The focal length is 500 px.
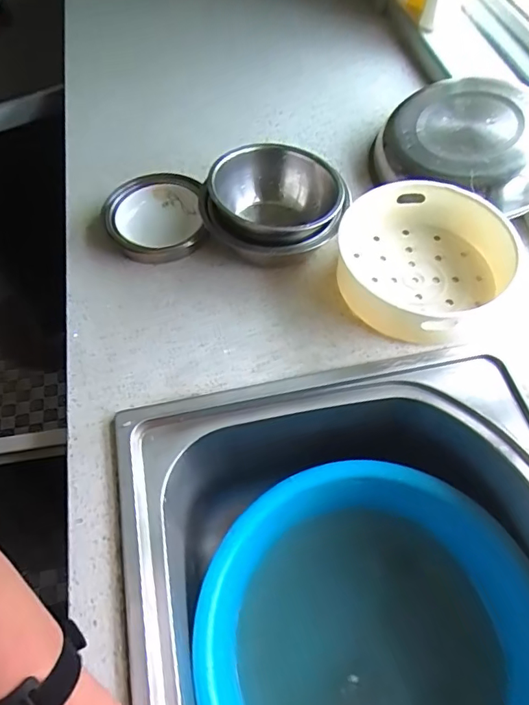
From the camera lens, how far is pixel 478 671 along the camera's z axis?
19.04 inches

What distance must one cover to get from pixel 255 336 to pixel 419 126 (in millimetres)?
364

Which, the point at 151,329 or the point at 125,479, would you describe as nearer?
the point at 125,479

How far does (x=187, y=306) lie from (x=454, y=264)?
324 millimetres

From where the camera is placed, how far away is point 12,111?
0.881m

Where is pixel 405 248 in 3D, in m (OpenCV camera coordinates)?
(0.175, -0.129, 0.619)

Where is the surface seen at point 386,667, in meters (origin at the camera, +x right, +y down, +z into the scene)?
(0.127, 0.327, 0.518)

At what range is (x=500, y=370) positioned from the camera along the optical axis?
0.524m

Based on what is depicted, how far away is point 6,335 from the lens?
145.3 centimetres

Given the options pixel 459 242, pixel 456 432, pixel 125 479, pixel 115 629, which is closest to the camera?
pixel 115 629

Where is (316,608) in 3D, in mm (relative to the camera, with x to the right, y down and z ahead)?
(59, 287, 559)

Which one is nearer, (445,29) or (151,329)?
(151,329)

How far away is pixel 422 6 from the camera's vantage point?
2.758ft

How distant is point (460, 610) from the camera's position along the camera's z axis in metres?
0.513

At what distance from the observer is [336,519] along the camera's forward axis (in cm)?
57.5

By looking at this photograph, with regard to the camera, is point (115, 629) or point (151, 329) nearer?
point (115, 629)

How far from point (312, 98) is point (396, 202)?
30.5 cm

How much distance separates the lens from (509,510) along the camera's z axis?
49.9cm

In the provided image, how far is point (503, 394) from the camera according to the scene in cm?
51.3

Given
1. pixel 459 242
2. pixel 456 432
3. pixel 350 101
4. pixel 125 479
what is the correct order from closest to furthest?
1. pixel 125 479
2. pixel 456 432
3. pixel 459 242
4. pixel 350 101

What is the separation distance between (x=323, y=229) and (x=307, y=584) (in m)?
0.402

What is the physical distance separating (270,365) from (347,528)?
0.691ft

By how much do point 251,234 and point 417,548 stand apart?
390mm
